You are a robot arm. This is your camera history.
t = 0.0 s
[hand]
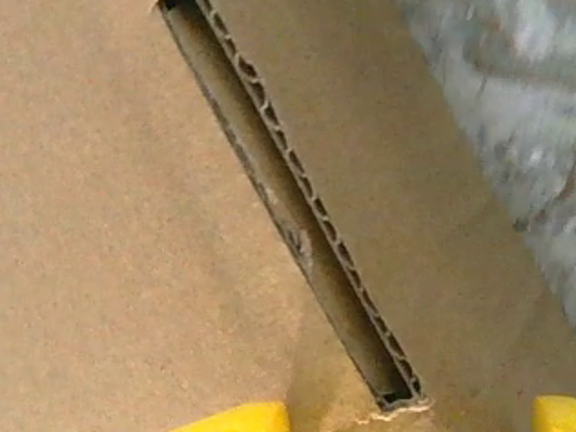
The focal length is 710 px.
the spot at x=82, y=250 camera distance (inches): 4.4
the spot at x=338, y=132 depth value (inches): 3.7
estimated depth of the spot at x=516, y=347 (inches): 4.2
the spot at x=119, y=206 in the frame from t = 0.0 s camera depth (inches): 4.1
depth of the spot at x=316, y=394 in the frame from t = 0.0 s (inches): 3.7
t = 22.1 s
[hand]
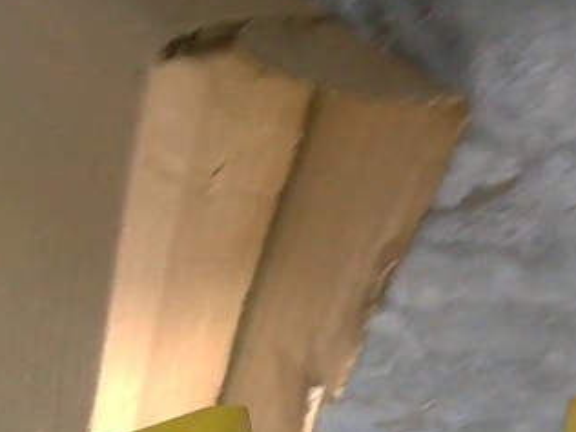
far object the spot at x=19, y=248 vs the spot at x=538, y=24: spot at x=19, y=248
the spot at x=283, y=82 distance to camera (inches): 6.9
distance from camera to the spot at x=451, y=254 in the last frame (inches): 7.2
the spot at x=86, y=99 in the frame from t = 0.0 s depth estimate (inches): 4.0
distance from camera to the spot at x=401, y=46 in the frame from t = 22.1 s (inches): 6.7
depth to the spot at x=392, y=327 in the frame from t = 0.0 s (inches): 3.4
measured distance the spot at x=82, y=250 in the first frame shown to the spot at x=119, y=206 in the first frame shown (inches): 0.5
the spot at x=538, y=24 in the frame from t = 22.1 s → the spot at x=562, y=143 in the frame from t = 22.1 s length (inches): 1.0
